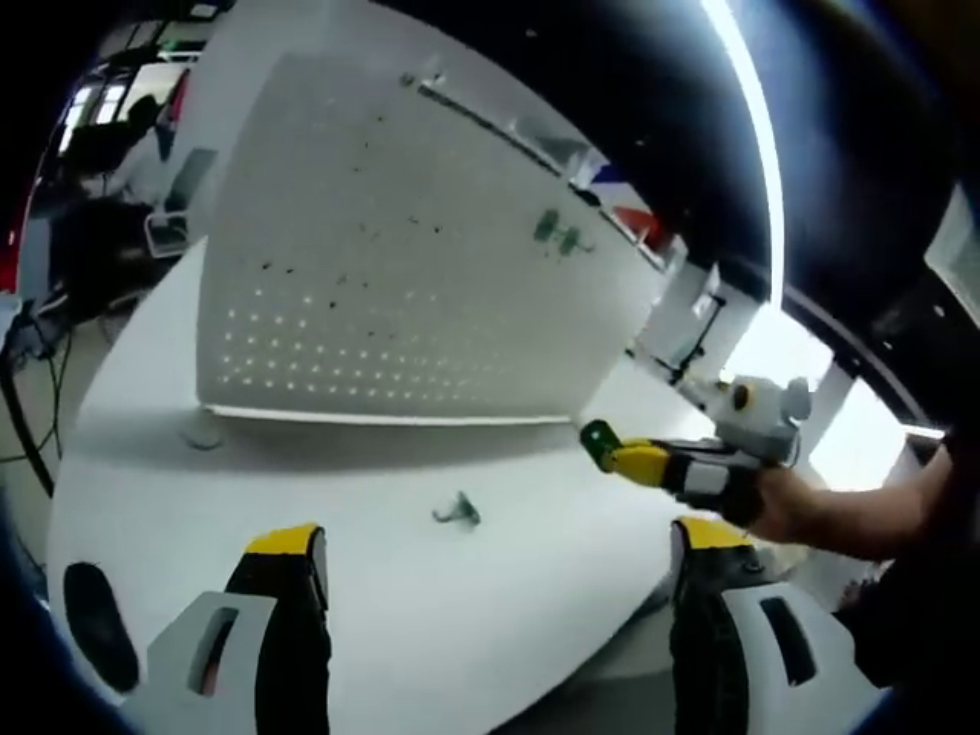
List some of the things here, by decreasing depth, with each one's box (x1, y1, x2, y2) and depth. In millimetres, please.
1. white pegboard: [198, 57, 657, 421], 280 mm
2. black oval object: [732, 384, 750, 412], 214 mm

